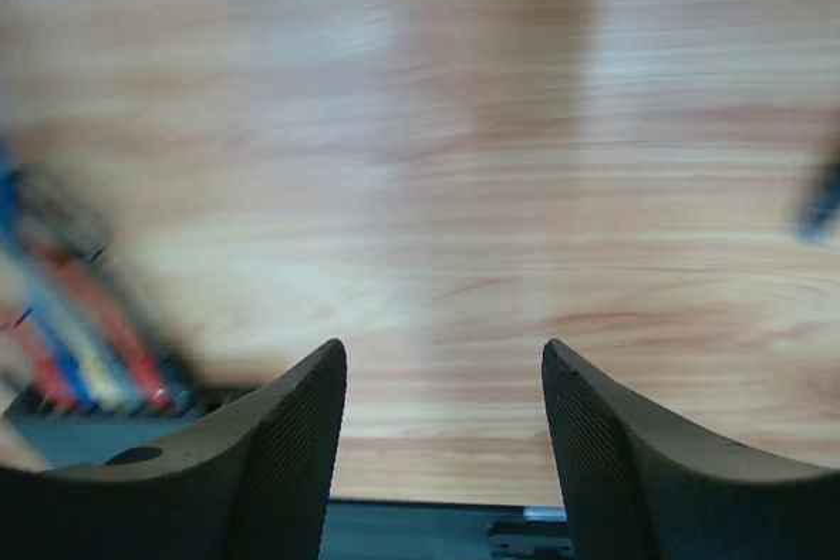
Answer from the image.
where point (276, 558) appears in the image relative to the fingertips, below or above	below
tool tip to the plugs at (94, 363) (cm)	26.4
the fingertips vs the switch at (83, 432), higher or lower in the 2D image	higher
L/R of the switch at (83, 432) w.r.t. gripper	left
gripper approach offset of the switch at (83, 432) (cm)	5.5
